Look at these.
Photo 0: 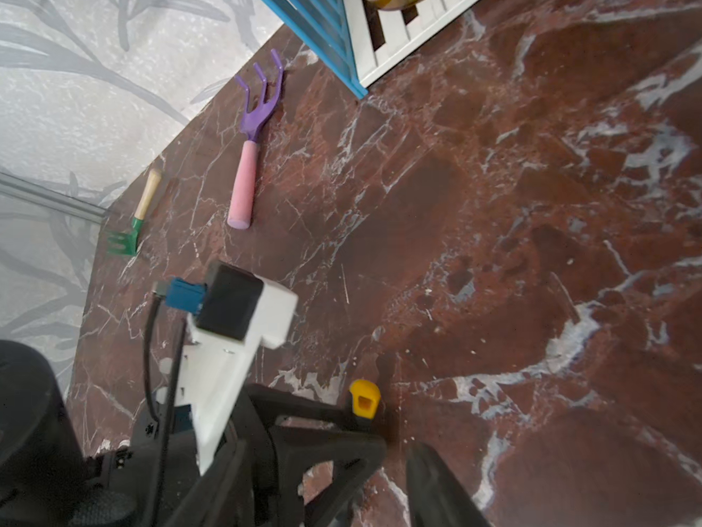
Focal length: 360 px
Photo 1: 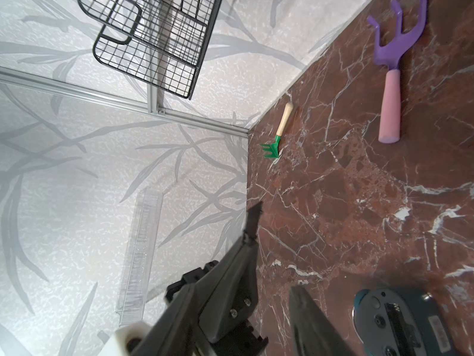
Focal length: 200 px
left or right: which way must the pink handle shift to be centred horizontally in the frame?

left

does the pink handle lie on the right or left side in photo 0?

left

